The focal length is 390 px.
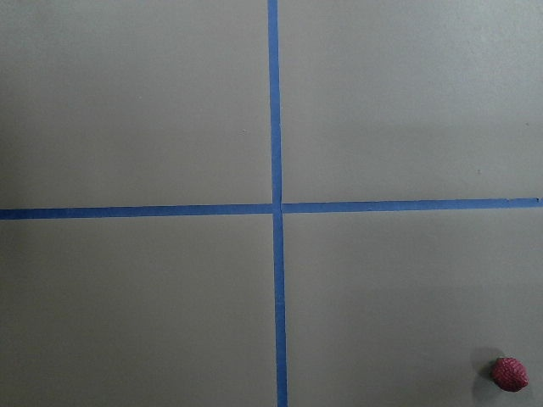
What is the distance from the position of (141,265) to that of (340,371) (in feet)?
0.723

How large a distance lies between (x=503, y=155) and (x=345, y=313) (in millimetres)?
226

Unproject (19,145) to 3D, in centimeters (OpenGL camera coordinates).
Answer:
(-24.9, 6.0, -38.7)

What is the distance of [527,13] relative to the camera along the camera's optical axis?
40.7 cm

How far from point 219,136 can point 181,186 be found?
62 mm

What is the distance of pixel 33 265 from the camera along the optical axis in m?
0.383

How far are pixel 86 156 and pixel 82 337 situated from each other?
17.6 cm

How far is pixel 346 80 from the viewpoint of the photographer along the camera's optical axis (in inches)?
15.68

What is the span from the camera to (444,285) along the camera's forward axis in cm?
39.2

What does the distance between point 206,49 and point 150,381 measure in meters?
0.332

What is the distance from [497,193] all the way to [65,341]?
45.1 centimetres

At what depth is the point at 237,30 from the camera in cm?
39.8

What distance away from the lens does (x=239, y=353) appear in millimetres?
384

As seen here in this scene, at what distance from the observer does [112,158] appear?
389mm

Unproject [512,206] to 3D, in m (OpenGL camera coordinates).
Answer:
(0.243, -0.001, -0.398)

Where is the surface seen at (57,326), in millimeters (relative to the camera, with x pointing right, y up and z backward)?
(-208, -116, -381)

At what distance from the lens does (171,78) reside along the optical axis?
0.394m

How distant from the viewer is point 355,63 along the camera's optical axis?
399mm
